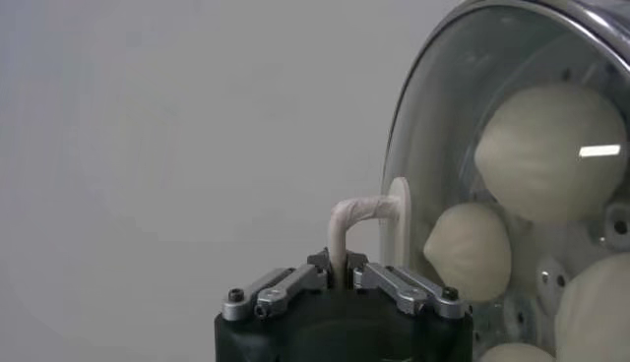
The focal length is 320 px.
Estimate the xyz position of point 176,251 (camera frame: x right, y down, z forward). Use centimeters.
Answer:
(-20.0, 9.9, 46.2)

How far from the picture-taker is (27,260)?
44.5 cm

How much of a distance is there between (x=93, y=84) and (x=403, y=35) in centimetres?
44.1

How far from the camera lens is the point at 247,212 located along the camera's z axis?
1.541ft

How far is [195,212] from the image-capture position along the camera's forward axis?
46.2cm

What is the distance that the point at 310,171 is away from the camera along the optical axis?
1.562 feet

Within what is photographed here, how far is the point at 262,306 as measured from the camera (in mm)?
149

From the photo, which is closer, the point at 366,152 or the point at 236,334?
the point at 236,334

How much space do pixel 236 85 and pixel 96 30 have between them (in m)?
0.20

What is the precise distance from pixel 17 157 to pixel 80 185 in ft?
0.28

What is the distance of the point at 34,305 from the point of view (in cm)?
45.3

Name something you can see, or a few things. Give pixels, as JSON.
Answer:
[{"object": "glass lid", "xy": [443, 128]}]

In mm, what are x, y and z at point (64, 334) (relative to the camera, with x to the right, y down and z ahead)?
(-361, 218, 459)

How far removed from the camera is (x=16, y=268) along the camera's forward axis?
17.54 inches

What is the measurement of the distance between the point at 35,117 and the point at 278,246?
0.37 meters

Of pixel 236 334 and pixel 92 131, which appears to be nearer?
pixel 236 334

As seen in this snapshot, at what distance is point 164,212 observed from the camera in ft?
1.50
